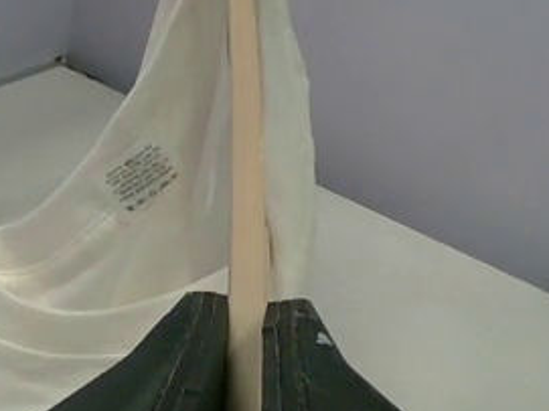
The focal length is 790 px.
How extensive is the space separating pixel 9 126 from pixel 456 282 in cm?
45.8

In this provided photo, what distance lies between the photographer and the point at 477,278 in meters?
0.75

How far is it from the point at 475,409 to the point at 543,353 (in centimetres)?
11.9

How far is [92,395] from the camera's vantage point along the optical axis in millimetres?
93

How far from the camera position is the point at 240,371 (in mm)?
122

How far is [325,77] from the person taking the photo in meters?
0.84

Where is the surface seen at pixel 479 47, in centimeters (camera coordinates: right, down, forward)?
(19.5, -15.0, 75.7)

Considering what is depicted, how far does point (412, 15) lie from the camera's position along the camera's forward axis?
30.43 inches

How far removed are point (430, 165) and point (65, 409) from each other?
29.91 inches

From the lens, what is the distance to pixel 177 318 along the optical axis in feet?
0.41

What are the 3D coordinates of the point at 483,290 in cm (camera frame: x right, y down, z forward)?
(19.5, 7.9, 73.7)

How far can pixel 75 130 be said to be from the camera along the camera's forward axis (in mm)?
803

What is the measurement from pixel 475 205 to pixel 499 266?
71mm

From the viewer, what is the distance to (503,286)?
0.75 metres

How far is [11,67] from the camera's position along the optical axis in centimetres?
90.4

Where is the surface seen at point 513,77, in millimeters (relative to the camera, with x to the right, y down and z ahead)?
(227, -121, 753)

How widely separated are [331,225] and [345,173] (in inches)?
4.60
